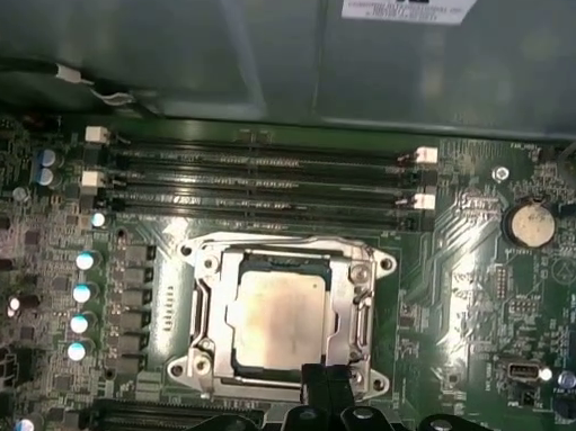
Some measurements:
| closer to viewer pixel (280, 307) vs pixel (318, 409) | pixel (318, 409) |
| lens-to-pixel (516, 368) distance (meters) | 0.194 |
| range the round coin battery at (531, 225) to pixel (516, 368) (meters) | 0.065 |
